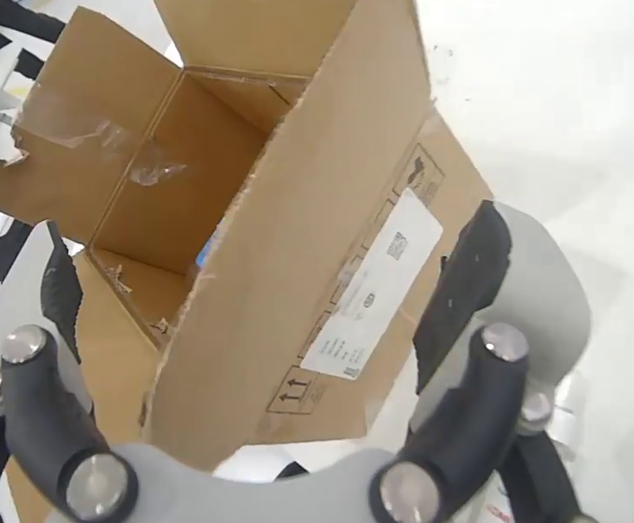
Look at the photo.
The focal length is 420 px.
farther-by the spot at pixel 148,13 vs the spot at pixel 492,23 (centimetres)	190.8
farther one between the spot at pixel 245,134 and the spot at pixel 134,161	spot at pixel 245,134
direct distance the spot at pixel 194,112–the spot at pixel 492,23 (centimetres)	32.4
camera range to the spot at pixel 194,112 (centimetres)	42.8
